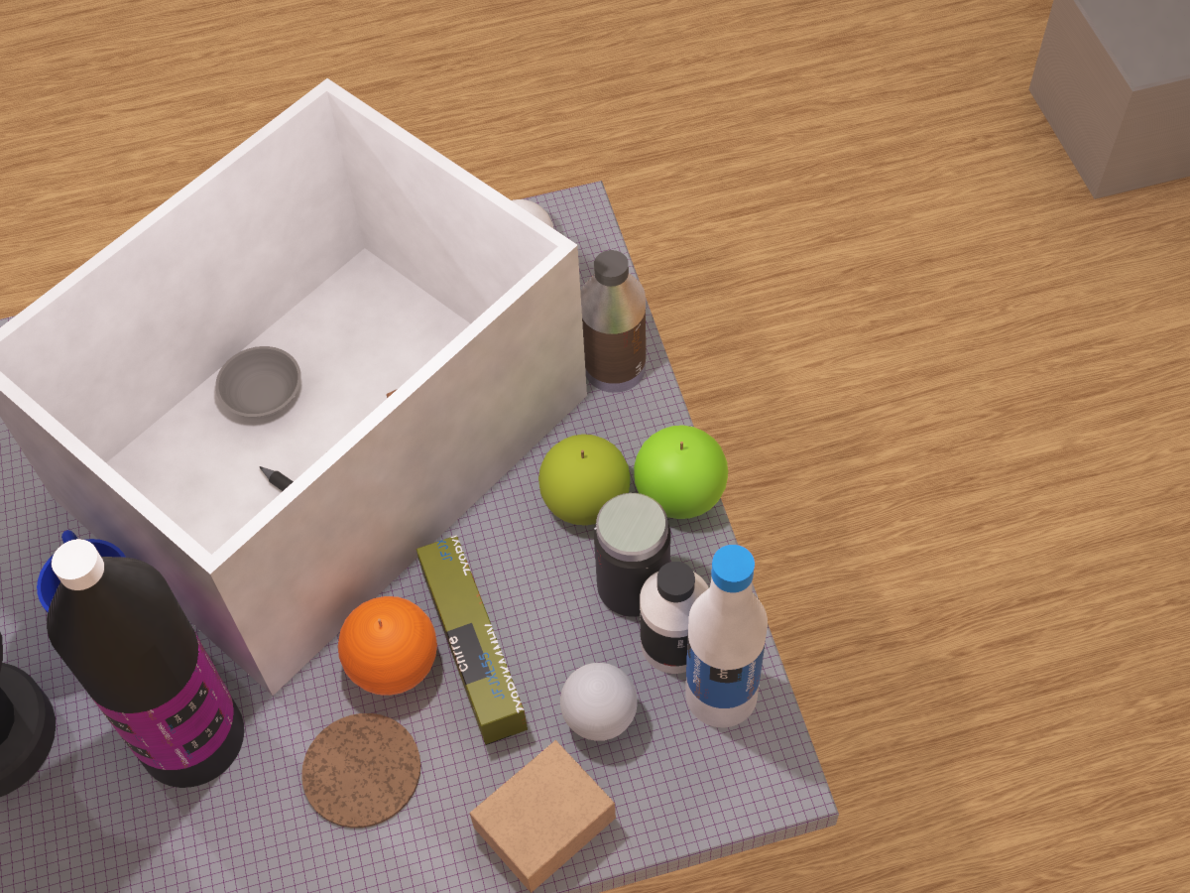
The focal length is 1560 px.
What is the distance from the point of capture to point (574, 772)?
1232 mm

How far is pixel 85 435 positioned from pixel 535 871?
568mm

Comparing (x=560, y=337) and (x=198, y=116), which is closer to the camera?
(x=560, y=337)

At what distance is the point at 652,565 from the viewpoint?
49.90 inches

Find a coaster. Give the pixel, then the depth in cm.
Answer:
(361, 770), 127.3 cm

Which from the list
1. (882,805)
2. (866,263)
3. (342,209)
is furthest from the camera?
(866,263)

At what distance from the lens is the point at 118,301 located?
52.39 inches

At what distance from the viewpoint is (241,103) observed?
260.8 cm

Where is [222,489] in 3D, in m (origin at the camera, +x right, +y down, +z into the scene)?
(-0.339, 0.039, 1.423)

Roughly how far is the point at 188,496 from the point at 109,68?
149.2 cm

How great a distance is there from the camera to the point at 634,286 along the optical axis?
54.25 inches

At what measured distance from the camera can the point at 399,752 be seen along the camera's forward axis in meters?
1.281

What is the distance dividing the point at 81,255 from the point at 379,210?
1.132 meters

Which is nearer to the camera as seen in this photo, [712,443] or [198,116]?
[712,443]

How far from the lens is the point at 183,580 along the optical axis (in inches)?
48.47

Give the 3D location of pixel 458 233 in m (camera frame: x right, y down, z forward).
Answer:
(-0.122, -0.190, 1.398)

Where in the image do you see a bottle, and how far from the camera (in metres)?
(614, 324), 1.381 metres

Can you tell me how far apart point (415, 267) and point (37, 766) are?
0.571 meters

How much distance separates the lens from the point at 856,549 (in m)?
2.121
